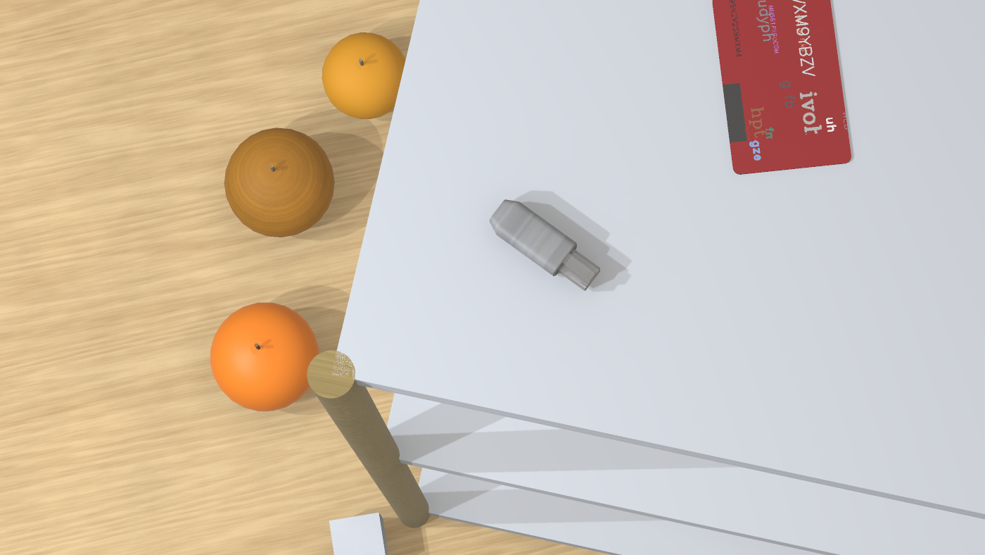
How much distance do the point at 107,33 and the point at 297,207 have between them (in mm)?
212

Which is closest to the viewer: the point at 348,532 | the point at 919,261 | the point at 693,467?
the point at 919,261

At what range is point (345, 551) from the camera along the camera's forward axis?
1.58 metres

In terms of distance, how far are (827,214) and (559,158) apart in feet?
0.41

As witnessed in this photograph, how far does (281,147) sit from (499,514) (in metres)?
0.29

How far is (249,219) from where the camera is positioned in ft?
5.29

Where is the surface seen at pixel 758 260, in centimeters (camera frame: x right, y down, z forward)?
(12.0, -0.8, 107.2)

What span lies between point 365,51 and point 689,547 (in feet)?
1.32

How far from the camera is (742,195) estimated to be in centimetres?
107.8

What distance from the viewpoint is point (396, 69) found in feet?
5.36

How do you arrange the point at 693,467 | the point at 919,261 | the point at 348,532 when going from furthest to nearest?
the point at 348,532
the point at 693,467
the point at 919,261

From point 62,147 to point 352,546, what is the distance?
1.169 ft

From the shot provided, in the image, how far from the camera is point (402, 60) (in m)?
1.64

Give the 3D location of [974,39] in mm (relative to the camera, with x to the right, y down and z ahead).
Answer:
(221, -109, 1090)

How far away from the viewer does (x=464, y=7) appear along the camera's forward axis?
110.1cm

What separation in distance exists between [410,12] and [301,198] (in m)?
0.18

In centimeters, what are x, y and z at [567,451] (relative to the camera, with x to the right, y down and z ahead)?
(4.2, 9.7, 133.2)

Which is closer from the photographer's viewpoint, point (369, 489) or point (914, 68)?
point (914, 68)

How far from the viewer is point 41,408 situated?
64.59 inches

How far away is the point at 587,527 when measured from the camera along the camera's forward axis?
1.59 m

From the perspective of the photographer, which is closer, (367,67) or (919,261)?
(919,261)

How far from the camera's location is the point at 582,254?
3.528ft

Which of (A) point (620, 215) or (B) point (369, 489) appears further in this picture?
(B) point (369, 489)
